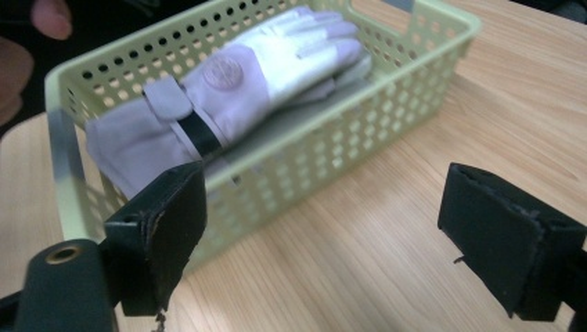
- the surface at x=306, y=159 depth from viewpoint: 199 mm
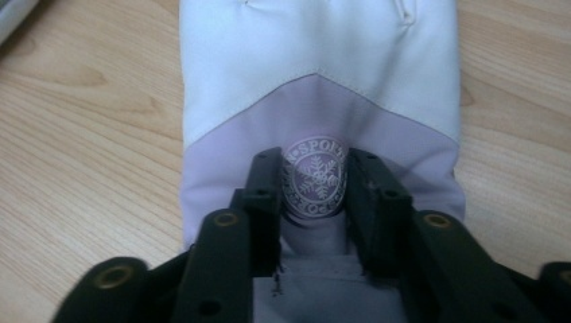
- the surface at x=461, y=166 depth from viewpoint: 119 mm
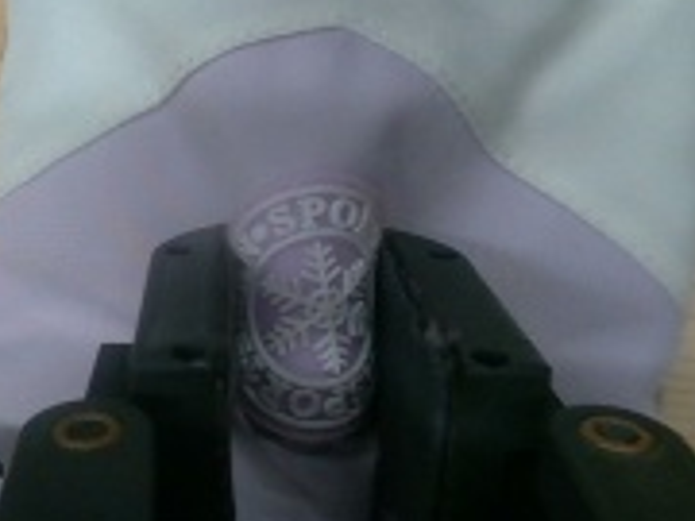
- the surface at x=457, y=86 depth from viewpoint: 94 mm
